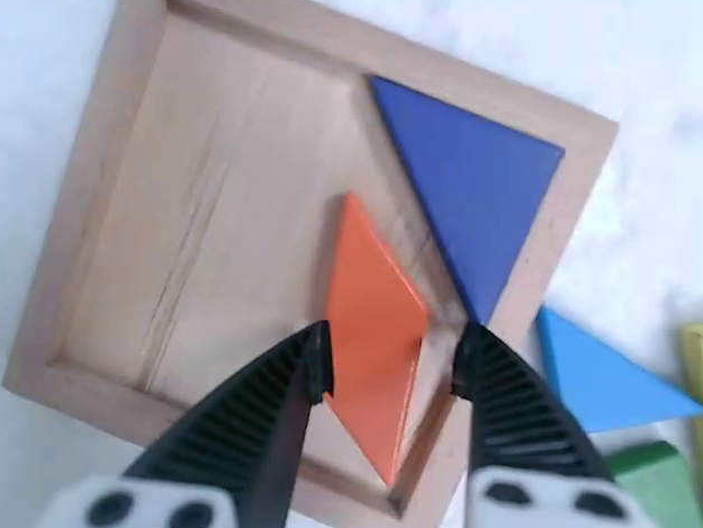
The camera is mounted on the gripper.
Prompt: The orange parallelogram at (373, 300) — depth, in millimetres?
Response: 133

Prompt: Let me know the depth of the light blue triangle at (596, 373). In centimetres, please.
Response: 13.3

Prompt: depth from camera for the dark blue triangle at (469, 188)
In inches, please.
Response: 5.1

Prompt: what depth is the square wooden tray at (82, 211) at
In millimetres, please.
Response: 138

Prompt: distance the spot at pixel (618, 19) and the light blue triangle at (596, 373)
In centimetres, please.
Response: 8.9

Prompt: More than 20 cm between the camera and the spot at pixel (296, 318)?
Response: Nope

